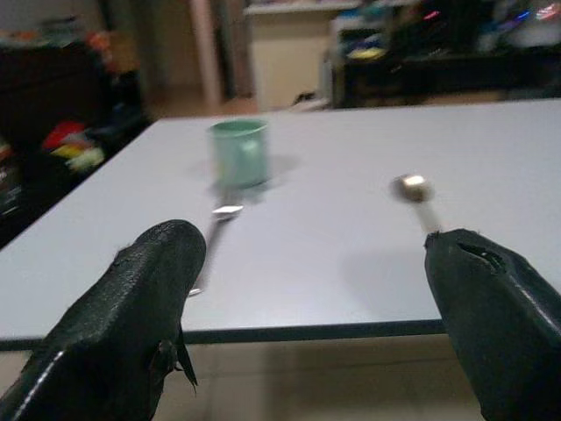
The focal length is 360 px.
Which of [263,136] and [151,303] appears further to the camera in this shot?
[263,136]

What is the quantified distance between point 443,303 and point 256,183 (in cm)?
37.9

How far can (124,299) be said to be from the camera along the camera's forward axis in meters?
0.063

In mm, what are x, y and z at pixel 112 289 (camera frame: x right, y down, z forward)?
(-31, 14, 65)

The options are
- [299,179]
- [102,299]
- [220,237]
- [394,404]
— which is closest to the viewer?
[102,299]

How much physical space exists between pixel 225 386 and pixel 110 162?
1.975 ft

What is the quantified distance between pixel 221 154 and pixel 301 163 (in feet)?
0.454

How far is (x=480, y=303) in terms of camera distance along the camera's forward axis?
0.248ft

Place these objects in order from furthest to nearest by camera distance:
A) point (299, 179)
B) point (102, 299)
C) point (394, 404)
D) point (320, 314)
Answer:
point (394, 404) > point (299, 179) > point (320, 314) > point (102, 299)

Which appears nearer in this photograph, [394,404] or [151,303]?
[151,303]

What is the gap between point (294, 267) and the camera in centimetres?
31.5

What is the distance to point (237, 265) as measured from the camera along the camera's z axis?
32.0 cm

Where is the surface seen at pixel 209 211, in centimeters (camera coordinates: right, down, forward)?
(-8.3, 0.0, 40.9)

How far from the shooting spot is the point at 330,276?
0.985ft

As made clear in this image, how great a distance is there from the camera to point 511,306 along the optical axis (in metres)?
0.068

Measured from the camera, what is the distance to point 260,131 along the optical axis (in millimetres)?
436

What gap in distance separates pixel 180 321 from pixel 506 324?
0.230ft

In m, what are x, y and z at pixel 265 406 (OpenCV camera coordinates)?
(-0.039, 0.450, 0.826)

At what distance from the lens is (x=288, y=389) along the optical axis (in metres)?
0.856

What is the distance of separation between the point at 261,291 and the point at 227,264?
5.0 centimetres

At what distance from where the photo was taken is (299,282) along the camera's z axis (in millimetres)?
296

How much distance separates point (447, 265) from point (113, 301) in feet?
0.242

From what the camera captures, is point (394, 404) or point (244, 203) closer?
point (244, 203)
